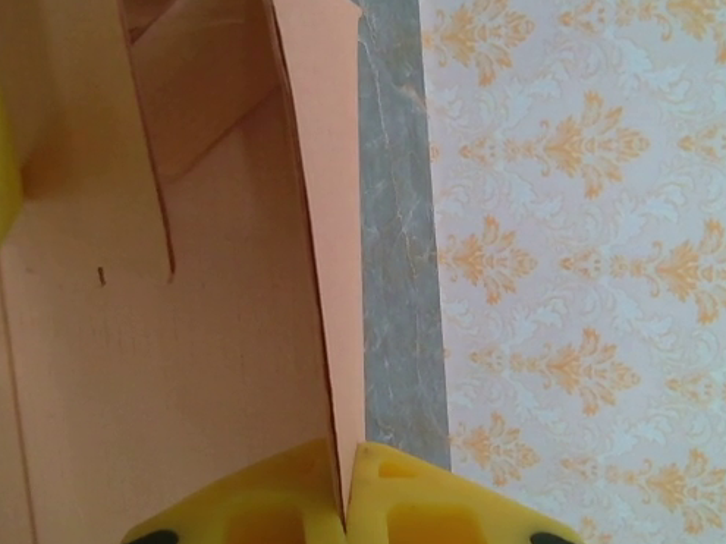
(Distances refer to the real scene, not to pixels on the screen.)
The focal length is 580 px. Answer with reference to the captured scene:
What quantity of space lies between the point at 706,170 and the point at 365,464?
30.0 centimetres

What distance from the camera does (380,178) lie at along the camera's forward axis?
316 millimetres

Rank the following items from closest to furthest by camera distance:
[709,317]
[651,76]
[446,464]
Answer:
1. [651,76]
2. [709,317]
3. [446,464]

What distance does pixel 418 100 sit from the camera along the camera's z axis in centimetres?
35.0

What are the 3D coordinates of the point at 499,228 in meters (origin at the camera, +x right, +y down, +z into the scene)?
(0.088, -0.029, 0.370)

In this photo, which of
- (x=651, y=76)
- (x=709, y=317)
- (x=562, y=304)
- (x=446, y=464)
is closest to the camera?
(x=651, y=76)

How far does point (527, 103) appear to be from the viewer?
33.9 cm

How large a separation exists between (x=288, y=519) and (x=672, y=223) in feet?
1.03

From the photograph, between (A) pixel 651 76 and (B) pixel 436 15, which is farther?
(B) pixel 436 15

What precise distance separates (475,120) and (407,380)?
168mm

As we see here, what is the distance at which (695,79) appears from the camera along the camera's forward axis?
0.29m

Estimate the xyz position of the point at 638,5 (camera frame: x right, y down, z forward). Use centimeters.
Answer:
(14.5, -14.0, 29.6)

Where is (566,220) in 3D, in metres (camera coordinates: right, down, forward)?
(0.124, -0.031, 0.349)

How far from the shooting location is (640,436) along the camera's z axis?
1.209 feet

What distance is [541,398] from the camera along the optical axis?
393 millimetres

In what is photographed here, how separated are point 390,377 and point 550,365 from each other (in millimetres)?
115

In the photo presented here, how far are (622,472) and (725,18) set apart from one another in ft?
0.91

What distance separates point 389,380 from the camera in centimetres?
34.1

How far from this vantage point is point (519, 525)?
66 mm

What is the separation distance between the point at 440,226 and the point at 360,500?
0.33 metres

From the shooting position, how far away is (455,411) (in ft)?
1.41

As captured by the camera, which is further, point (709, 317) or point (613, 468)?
point (613, 468)

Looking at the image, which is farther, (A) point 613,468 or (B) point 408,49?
(A) point 613,468
